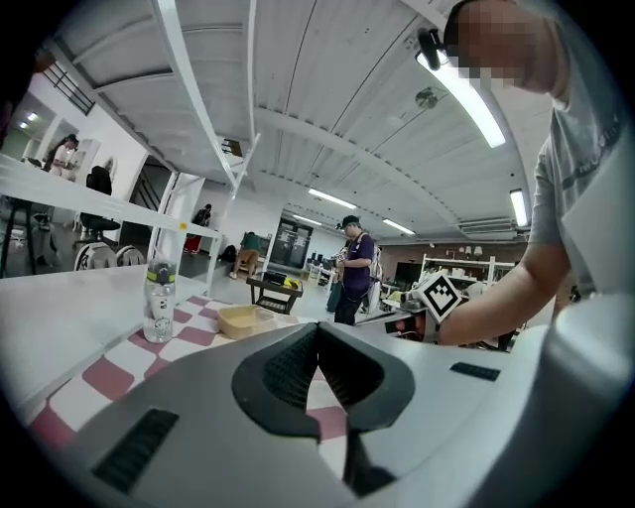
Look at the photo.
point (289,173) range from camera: 3.42 metres
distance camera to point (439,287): 0.21 metres
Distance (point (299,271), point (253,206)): 2.55 metres
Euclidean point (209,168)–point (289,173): 2.99 metres
